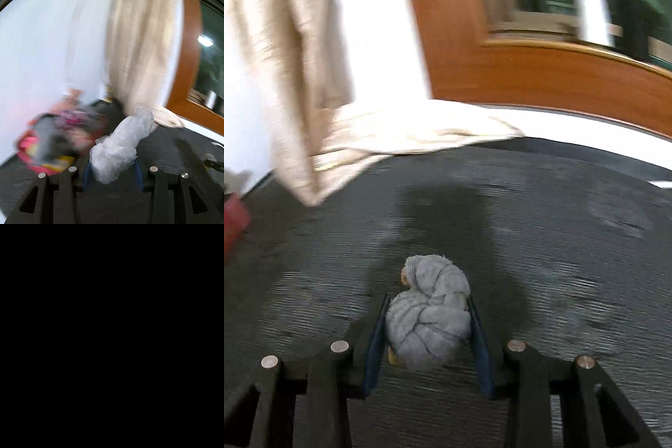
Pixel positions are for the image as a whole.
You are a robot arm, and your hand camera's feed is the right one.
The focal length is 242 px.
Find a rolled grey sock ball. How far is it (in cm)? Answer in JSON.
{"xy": [432, 316], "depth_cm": 10.0}
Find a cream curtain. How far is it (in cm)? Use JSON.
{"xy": [306, 89], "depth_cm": 27.2}
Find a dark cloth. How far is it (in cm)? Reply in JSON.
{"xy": [569, 254], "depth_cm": 18.2}
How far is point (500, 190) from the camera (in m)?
0.256
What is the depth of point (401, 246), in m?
0.228
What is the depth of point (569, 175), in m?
0.247
